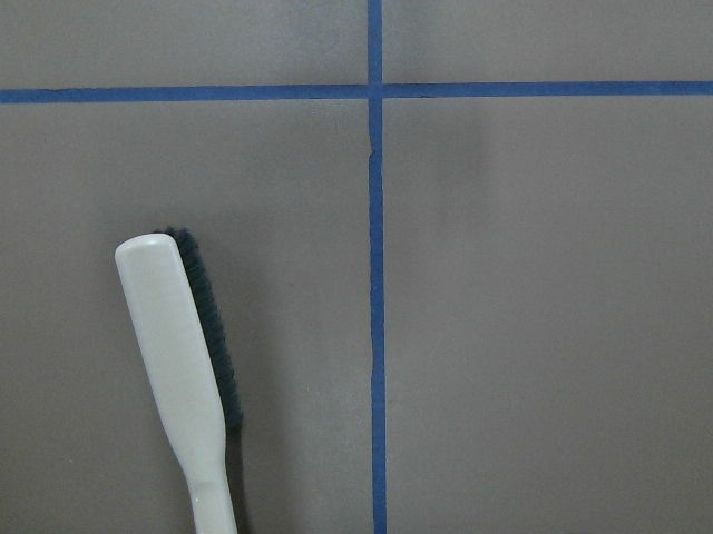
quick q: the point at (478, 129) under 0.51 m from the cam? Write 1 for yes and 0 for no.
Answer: 1
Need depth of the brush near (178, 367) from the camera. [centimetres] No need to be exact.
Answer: The brush near (178, 367) is at a depth of 33 cm.
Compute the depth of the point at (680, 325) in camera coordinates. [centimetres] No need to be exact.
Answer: Along the camera's viewing axis, the point at (680, 325) is 38 cm out.
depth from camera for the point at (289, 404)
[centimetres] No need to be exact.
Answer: Seen from the camera, the point at (289, 404) lies at a depth of 38 cm.
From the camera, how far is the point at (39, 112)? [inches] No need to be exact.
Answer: The depth of the point at (39, 112) is 14 in.
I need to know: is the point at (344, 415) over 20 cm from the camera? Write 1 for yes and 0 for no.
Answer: 1
